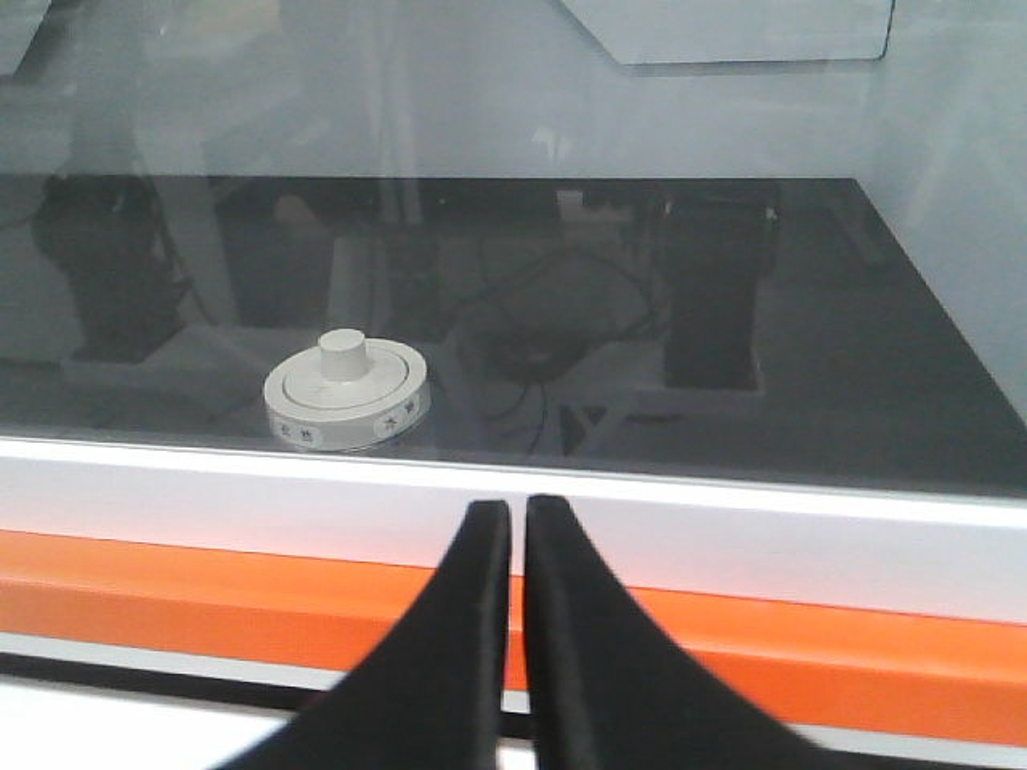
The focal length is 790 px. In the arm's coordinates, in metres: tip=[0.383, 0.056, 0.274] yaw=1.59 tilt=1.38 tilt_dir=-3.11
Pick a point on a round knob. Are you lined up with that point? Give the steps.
Round knob: at (344, 348)
Going straight down, the gripper lands: below the image
Error right in the image: about -0.077 m
Error up in the image: about 0.215 m
Image right, in the arm's axes = (cos(yaw), sin(yaw)) = (cos(1.59), sin(1.59)) = (-0.019, 1.000)
Image up, in the arm's axes = (-sin(yaw), cos(yaw)) = (-1.000, -0.019)
Move = error right * image right + error up * image up = -0.077 * (-0.019, 1.000) + 0.215 * (-1.000, -0.019) = (-0.214, -0.081) m
Goal = tip + move = (0.383, 0.056) + (-0.214, -0.081) = (0.169, -0.025) m
Distance to move = sqrt((-0.214)^2 + (-0.081)^2) = 0.229 m
Lined up (within 0.02 m)? 0.229 >= 0.02, so no
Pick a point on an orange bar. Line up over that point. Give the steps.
Orange bar: at (939, 677)
Going straight down, the gripper lands: below the image
Error right in the image: about 0.124 m
Error up in the image: about 0.066 m
Image right, in the arm's axes = (cos(yaw), sin(yaw)) = (cos(1.59), sin(1.59)) = (-0.019, 1.000)
Image up, in the arm's axes = (-sin(yaw), cos(yaw)) = (-1.000, -0.019)
Move = error right * image right + error up * image up = 0.124 * (-0.019, 1.000) + 0.066 * (-1.000, -0.019) = (-0.068, 0.123) m
Goal = tip + move = (0.383, 0.056) + (-0.068, 0.123) = (0.315, 0.179) m
Distance to move = sqrt((-0.068)^2 + 0.123^2) = 0.141 m
Lined up already (within 0.02 m)? 0.141 >= 0.02, so no
